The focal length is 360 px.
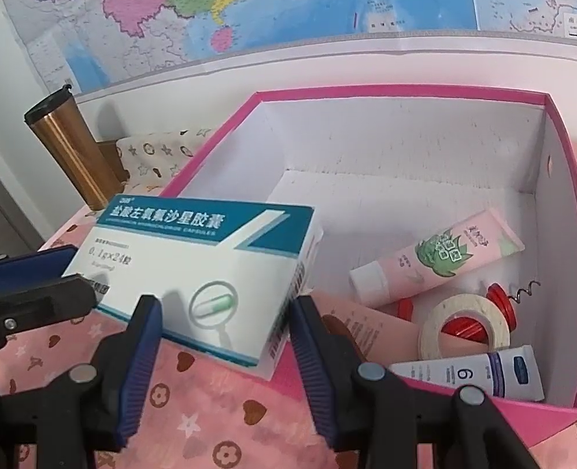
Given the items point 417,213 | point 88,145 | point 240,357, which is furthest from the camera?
point 88,145

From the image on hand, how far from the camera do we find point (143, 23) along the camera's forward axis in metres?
0.374

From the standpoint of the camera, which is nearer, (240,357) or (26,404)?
(26,404)

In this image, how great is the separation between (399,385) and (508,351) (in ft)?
0.446

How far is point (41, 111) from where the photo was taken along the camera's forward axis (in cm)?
38.0

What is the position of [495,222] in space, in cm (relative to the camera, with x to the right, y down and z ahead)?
(17.6, -0.7, 26.3)

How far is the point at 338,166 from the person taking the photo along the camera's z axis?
0.377m

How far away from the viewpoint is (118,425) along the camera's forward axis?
62mm

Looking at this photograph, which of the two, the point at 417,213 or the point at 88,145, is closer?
the point at 417,213

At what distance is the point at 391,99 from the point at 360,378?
0.268 metres

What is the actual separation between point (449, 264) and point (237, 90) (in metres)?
0.308

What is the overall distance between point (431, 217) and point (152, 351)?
0.275 metres

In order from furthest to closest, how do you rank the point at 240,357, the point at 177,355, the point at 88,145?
the point at 88,145, the point at 177,355, the point at 240,357

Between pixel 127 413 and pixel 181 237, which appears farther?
pixel 181 237

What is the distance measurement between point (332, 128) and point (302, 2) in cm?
12.8

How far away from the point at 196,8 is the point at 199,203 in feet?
1.023

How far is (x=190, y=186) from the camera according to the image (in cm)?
28.7

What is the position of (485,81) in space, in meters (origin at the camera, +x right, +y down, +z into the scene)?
(0.187, -0.133, 0.269)

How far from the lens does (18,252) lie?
1.183 m

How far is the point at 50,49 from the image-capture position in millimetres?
479

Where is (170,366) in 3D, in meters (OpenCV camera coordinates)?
(-0.094, 0.112, 0.271)

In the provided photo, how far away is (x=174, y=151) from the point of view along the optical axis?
48.4 cm

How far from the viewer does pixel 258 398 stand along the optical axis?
237 mm
